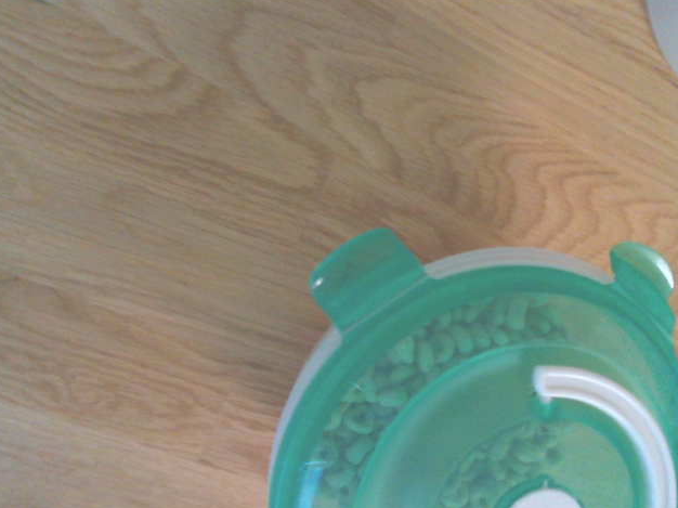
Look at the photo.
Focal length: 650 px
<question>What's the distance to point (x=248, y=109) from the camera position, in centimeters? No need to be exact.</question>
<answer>About 27cm.</answer>
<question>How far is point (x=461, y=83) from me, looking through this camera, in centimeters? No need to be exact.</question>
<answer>About 29cm.</answer>
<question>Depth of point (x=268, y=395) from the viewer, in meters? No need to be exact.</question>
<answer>About 0.30m.</answer>
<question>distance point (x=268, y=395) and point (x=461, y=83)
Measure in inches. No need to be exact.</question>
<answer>About 6in.</answer>
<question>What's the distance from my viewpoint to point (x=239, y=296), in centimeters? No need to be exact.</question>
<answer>About 29cm.</answer>
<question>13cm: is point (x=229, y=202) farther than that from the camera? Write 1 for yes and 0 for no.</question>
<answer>1</answer>
